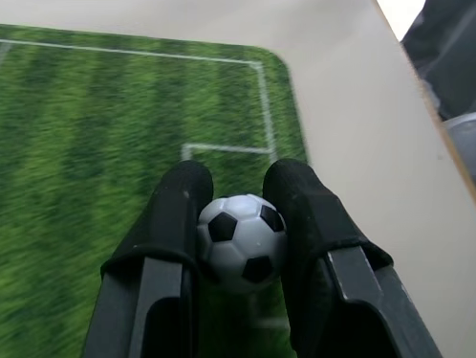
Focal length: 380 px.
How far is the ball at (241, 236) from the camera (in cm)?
8.1
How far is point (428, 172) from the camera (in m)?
0.135
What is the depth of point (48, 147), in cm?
12.8
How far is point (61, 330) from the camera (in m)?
0.092
